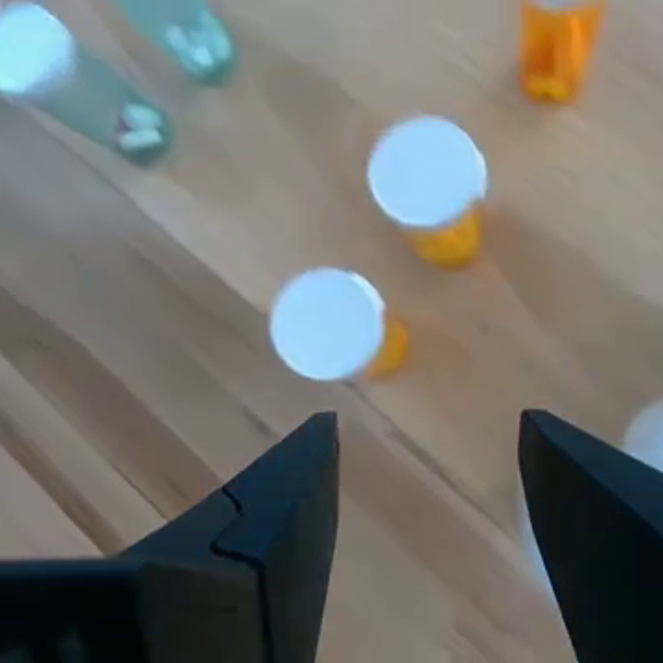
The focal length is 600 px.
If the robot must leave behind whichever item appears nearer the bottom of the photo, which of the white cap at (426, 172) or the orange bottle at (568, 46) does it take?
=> The orange bottle.
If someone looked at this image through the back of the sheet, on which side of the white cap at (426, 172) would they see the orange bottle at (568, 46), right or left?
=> Left.
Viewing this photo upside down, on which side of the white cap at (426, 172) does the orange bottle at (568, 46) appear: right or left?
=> Left.
